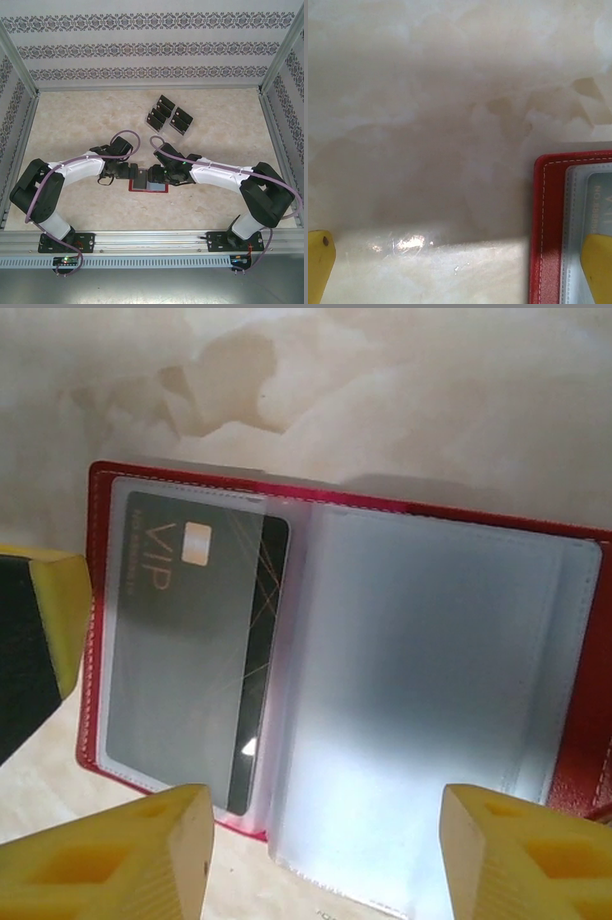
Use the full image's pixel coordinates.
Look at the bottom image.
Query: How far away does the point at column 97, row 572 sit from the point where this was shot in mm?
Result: 159
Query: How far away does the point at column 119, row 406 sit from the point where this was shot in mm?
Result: 158
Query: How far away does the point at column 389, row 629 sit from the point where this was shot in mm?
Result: 115
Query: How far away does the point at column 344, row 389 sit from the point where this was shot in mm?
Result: 126
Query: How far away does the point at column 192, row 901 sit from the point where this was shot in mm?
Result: 82
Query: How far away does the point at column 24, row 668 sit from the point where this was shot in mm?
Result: 110
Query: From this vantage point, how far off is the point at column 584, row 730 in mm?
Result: 105
